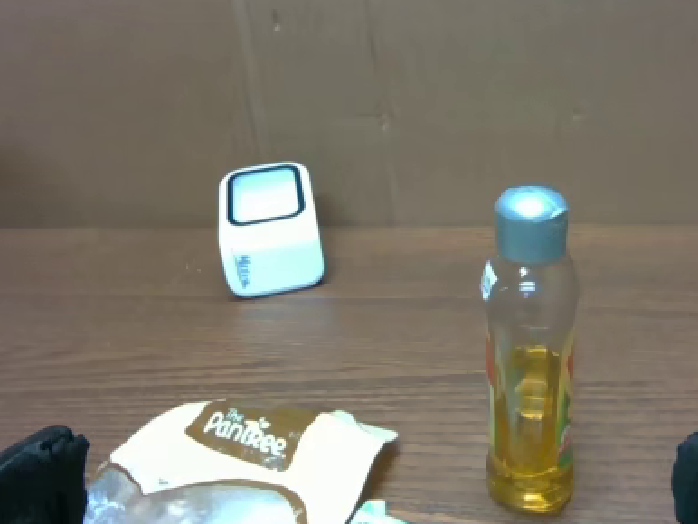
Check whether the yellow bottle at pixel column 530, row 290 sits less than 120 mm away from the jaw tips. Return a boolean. false
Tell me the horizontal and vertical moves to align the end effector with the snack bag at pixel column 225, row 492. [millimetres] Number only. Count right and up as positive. -89, -173
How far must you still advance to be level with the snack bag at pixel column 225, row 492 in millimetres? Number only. 151
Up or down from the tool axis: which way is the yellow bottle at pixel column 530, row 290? down
